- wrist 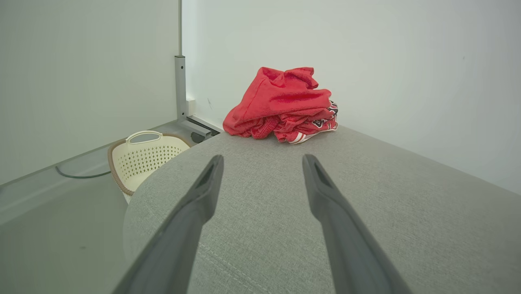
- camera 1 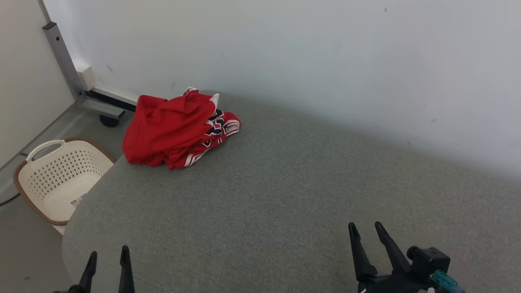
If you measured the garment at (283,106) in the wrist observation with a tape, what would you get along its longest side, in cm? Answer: At full length, the garment at (283,106) in the wrist observation measures close to 20.9 centimeters.
